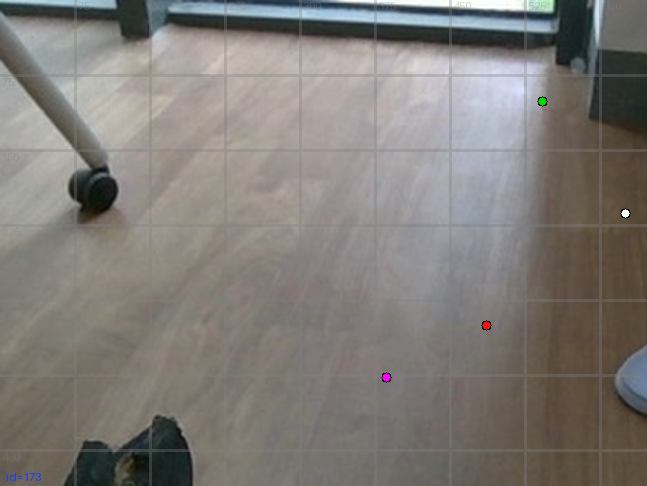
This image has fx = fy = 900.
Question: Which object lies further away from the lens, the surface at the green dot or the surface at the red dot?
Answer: surface at the green dot

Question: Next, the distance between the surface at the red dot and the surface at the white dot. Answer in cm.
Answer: 30.4

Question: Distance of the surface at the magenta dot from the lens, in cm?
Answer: 87.0

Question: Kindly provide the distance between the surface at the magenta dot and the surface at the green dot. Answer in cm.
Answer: 72.3

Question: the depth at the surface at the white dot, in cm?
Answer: 110.3

